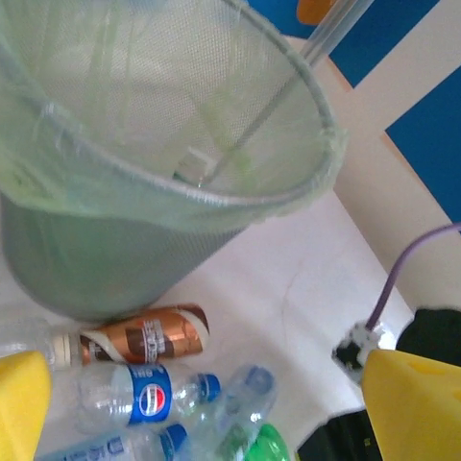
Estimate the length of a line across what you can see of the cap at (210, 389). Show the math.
Real span ≈ 2.7 cm
Edges: (209, 374), (211, 400)
Apparent span = √((211 − 209)² + (400 − 374)²) = 26 px
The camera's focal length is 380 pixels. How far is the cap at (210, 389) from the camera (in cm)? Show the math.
Depth = focal length × real span ÷ apparent span = 380 × 2.7 ÷ 26 = 39.5 cm
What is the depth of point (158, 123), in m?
0.449
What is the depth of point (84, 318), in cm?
40.9
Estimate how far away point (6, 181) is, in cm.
24.9
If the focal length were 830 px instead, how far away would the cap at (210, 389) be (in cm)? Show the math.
Depth = focal length × real span ÷ apparent span = 830 × 2.7 ÷ 26 = 86.2 cm
